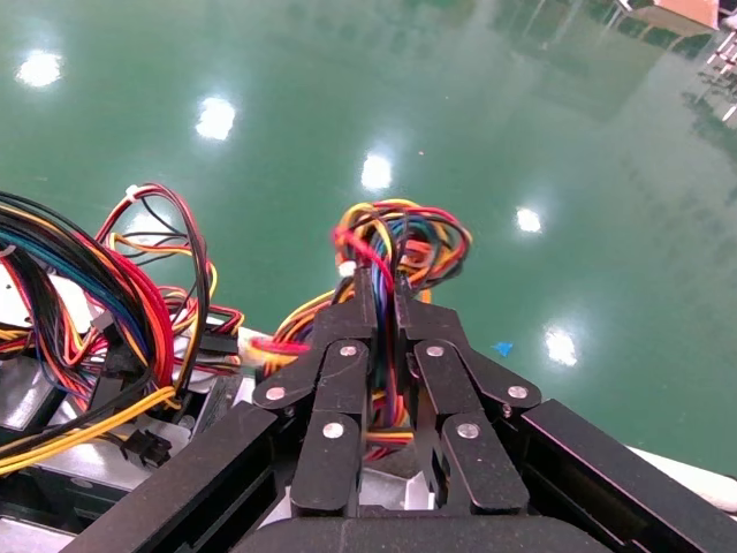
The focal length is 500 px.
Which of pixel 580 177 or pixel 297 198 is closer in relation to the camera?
pixel 297 198

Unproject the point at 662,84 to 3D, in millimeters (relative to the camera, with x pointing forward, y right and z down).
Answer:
(4435, 2541, -1660)

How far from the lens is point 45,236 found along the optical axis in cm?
18.0

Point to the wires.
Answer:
(407,236)

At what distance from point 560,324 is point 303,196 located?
1.076m

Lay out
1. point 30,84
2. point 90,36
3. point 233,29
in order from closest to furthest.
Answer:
point 30,84, point 90,36, point 233,29

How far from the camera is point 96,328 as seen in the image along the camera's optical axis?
215mm

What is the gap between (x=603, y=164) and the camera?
300.7 centimetres

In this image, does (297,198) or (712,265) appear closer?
(297,198)

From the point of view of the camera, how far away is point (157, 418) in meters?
0.235

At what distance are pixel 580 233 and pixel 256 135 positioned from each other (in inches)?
60.86

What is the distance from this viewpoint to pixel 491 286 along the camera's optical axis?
1914 millimetres

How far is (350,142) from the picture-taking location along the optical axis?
7.358 ft

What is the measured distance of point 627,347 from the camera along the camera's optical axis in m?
1.944

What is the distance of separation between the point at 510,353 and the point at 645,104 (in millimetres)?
3240

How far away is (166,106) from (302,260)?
35.69 inches

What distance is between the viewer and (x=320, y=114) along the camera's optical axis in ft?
7.592

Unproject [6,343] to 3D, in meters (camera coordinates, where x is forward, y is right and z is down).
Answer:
(0.212, -0.159, 0.030)
